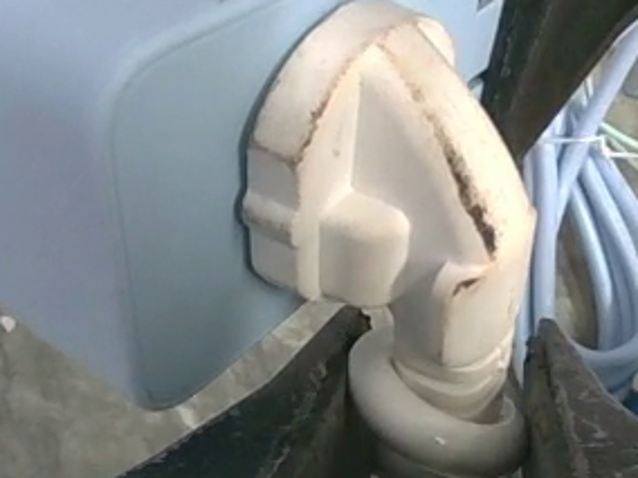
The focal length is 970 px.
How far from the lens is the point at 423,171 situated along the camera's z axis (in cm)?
10.1

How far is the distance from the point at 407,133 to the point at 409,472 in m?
0.049

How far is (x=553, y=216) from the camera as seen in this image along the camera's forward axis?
327mm

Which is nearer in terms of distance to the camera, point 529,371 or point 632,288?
point 529,371

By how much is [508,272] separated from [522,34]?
1.55 inches

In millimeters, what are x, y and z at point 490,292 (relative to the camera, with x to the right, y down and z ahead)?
(19, 6, 105)

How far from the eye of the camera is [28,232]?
0.328 ft

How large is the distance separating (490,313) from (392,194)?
0.70 inches

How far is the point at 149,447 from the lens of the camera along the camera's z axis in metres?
0.291

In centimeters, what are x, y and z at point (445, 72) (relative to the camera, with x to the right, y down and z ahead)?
(1.4, -1.8, 10.1)

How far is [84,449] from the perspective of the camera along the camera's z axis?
0.938ft

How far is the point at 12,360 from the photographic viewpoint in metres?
0.288

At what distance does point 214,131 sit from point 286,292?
0.028 meters

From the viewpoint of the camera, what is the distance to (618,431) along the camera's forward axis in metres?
0.093

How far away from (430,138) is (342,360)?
0.116ft

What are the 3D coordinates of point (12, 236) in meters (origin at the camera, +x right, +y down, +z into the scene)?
(-0.029, 0.000, 0.102)

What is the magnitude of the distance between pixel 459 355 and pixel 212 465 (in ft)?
0.112

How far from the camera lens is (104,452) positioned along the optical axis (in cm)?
28.7

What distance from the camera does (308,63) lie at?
99 millimetres
